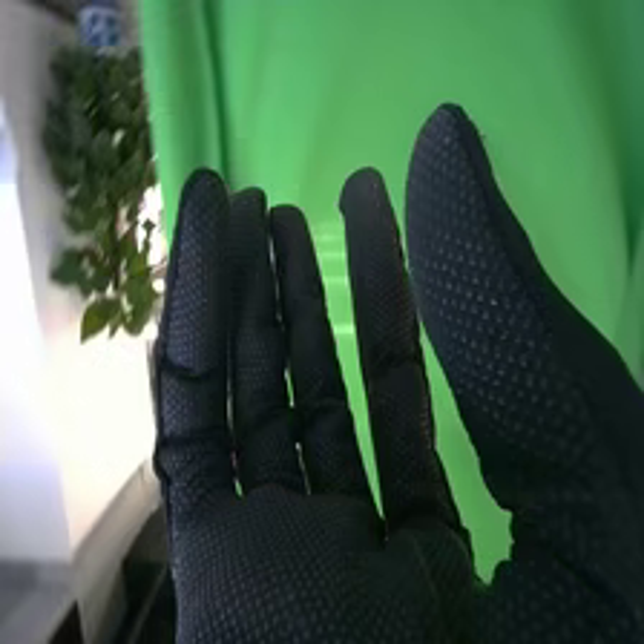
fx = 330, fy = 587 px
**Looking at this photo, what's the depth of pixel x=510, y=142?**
Maybe 1005 millimetres.

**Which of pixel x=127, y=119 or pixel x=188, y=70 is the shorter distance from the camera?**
Pretty sure it's pixel x=188, y=70.

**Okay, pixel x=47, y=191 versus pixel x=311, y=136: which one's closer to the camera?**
Pixel x=311, y=136 sits closer.

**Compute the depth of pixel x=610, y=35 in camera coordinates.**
Looks like 893 millimetres.

